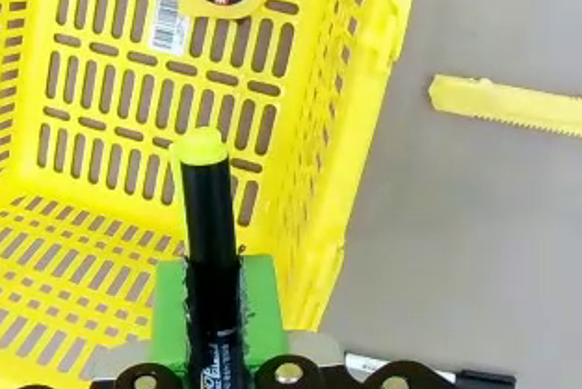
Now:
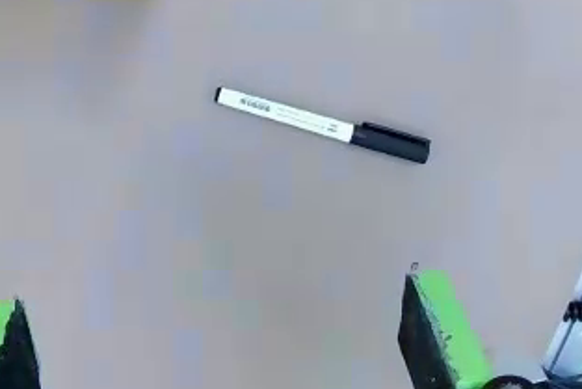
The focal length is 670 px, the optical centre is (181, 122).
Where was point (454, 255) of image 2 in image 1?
out of view
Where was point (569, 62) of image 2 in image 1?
out of view
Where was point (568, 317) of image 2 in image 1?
out of view
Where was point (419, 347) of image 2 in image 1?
on the gripper
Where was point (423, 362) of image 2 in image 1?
on the gripper
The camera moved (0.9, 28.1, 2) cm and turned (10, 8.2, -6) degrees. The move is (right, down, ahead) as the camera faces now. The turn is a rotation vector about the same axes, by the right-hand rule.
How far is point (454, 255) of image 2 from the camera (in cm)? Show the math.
Match in image 1: out of view, so can't triangulate
Depth by eye ≈ 40.9 cm
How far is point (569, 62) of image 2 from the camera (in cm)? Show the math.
Match in image 1: out of view, so can't triangulate
Depth by eye ≈ 39.2 cm
